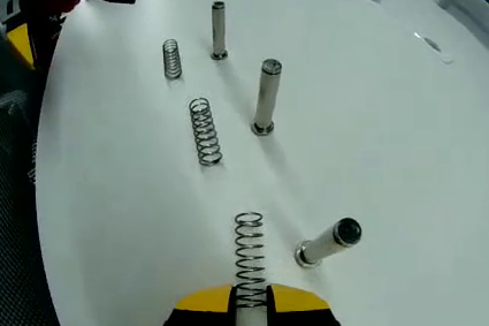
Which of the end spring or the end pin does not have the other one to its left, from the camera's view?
The end spring.
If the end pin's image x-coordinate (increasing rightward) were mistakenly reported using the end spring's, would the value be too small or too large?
Too small.
